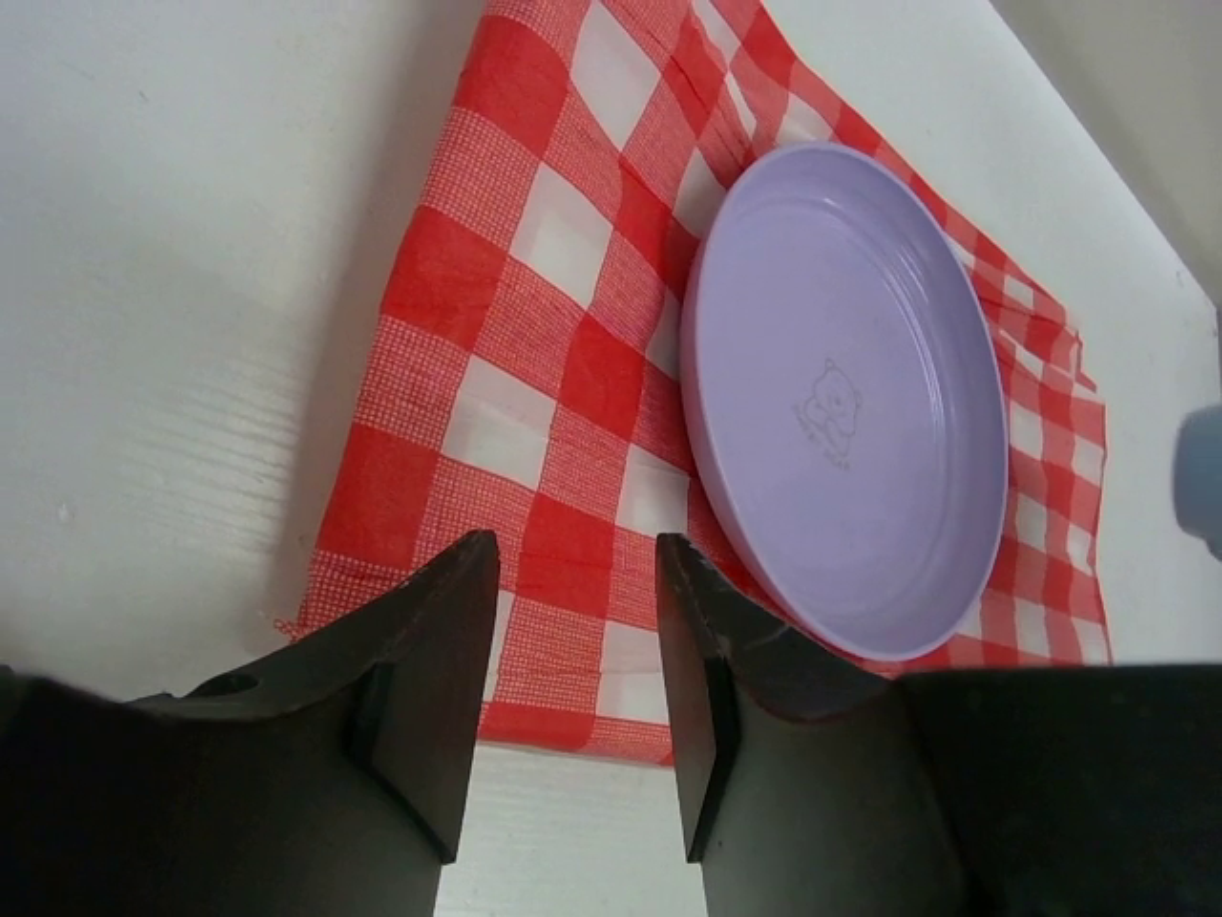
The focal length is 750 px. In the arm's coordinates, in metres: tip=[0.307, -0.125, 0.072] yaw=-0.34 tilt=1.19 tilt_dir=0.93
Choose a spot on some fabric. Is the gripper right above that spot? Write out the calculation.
Fabric: at (520, 402)
Going straight down, the gripper lands at: (443, 570)
Error right in the picture ≈ 0.008 m
Error up in the picture ≈ 0.042 m
Picture right, in the arm's axes = (cos(yaw), sin(yaw)) = (cos(-0.34), sin(-0.34)) = (0.943, -0.333)
Picture up, in the arm's axes = (-sin(yaw), cos(yaw)) = (0.333, 0.943)
Move = error right · picture right + error up · picture up = 0.008 · (0.943, -0.333) + 0.042 · (0.333, 0.943) = (0.022, 0.037) m
Target = tip + move = (0.307, -0.125) + (0.022, 0.037) = (0.329, -0.088) m
Length of the move = √(0.022² + 0.037²) = 0.043 m
Lined up (within 0.02 m)? 0.043 ≥ 0.02, so no
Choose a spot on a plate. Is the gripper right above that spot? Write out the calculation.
Plate: at (846, 402)
Going straight down, the gripper lands at: (443, 570)
Error right in the picture ≈ 0.171 m
Error up in the picture ≈ 0.074 m
Picture right, in the arm's axes = (cos(yaw), sin(yaw)) = (cos(-0.34), sin(-0.34)) = (0.943, -0.333)
Picture up, in the arm's axes = (-sin(yaw), cos(yaw)) = (0.333, 0.943)
Move = error right · picture right + error up · picture up = 0.171 · (0.943, -0.333) + 0.074 · (0.333, 0.943) = (0.186, 0.013) m
Target = tip + move = (0.307, -0.125) + (0.186, 0.013) = (0.493, -0.112) m
Length of the move = √(0.186² + 0.013²) = 0.186 m
Lined up (within 0.02 m)? 0.186 ≥ 0.02, so no
